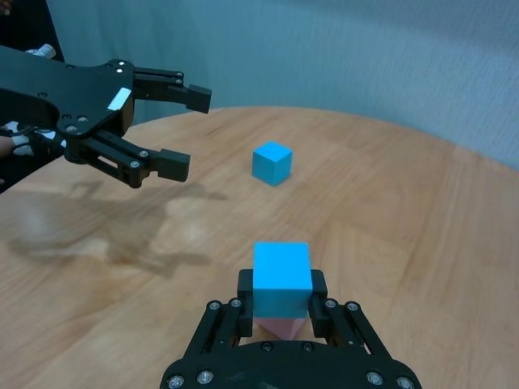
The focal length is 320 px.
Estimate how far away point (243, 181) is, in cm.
33.7
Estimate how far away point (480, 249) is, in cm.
27.5
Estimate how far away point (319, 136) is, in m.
0.422
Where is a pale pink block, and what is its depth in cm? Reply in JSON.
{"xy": [285, 328], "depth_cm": 19.5}
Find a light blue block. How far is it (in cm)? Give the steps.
Location: (281, 275)
Opposite edges: (282, 242), (282, 317)
Apparent size = 317 − 242 = 75 px
Physical size ≈ 3.8 cm
Depth = focal length × physical size / apparent size = 320 × 3.8 / 75 = 16.2 cm
